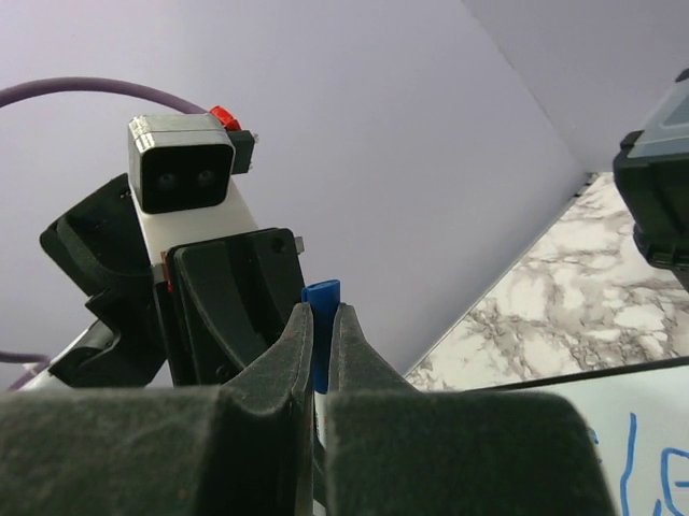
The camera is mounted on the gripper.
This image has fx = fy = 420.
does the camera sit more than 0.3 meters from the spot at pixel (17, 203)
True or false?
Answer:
true
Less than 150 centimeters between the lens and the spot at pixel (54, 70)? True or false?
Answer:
true
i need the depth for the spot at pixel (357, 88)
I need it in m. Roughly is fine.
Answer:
0.69 meters
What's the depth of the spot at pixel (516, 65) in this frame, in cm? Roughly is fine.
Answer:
74 centimeters
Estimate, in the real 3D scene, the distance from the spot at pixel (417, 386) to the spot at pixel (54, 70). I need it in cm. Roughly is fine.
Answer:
73 centimeters
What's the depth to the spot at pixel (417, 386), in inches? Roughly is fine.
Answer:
28 inches
